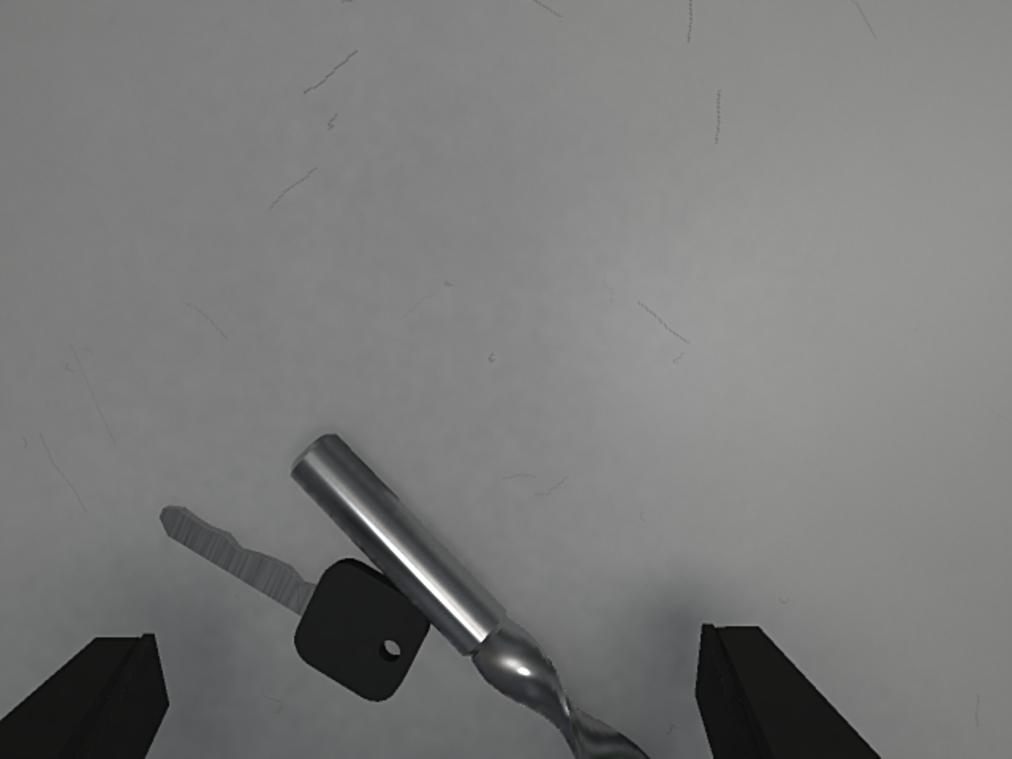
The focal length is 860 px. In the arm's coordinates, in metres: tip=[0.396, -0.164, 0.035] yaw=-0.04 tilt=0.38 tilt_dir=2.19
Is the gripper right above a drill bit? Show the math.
Drill bit: pixel (448, 593)
Where the gripper would land: (461, 621)
Offset right in the picture ≈ -0.002 m
Offset up in the picture ≈ 0.004 m
Picture right, in the arm's axes = (cos(yaw), sin(yaw)) = (cos(-0.04), sin(-0.04)) = (0.999, -0.040)
Picture up, in the arm's axes = (-sin(yaw), cos(yaw)) = (0.040, 0.999)
Move = offset right × picture right + offset up × picture up = -0.002 × (0.999, -0.040) + 0.004 × (0.040, 0.999) = (-0.002, 0.004) m
Target = tip + move = (0.396, -0.164) + (-0.002, 0.004) = (0.394, -0.160) m
Length of the move = √((-0.002)² + 0.004²) = 0.004 m
Lined up (within 0.02 m)? 0.004 < 0.02, so yes
